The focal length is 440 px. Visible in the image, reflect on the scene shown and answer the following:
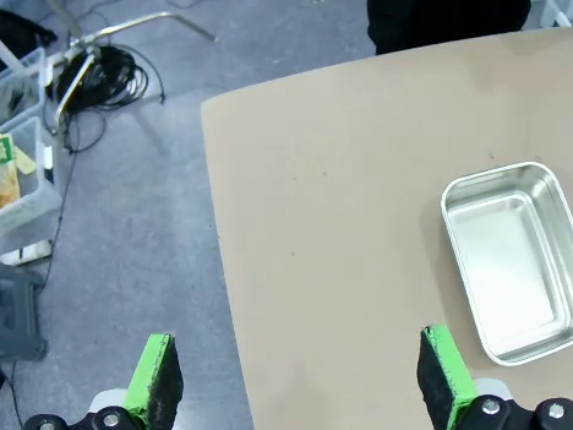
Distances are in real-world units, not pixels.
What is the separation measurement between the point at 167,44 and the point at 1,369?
1525 millimetres

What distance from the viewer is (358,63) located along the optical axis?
1.751ft

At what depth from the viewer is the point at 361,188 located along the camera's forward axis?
47.8 centimetres

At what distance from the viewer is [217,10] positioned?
5.883 feet

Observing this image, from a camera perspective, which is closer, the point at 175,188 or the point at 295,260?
the point at 295,260

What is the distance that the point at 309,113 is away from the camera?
1.705 ft

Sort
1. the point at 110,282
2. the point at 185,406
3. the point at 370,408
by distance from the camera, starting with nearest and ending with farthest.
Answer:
1. the point at 370,408
2. the point at 185,406
3. the point at 110,282

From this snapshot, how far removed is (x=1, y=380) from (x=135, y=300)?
2.460ft

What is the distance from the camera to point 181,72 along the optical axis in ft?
5.617

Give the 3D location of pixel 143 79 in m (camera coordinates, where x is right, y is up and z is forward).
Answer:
(-0.601, 0.567, 1.743)

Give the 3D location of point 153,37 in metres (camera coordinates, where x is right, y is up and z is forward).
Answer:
(-0.597, 0.786, 1.813)

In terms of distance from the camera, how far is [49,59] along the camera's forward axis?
180.6cm

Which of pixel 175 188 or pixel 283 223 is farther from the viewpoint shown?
pixel 175 188

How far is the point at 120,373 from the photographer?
137.2 centimetres

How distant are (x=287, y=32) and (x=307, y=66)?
205mm

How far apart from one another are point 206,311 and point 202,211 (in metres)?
0.341

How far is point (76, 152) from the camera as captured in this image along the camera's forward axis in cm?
169.4

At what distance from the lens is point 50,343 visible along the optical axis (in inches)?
57.45

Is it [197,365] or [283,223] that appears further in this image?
[197,365]

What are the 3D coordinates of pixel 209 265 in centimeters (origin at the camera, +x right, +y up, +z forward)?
(-25.1, -16.3, 143.2)

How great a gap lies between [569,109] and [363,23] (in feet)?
4.377

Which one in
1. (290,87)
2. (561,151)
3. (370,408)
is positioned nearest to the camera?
(370,408)

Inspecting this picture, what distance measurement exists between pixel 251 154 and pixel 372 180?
0.470ft
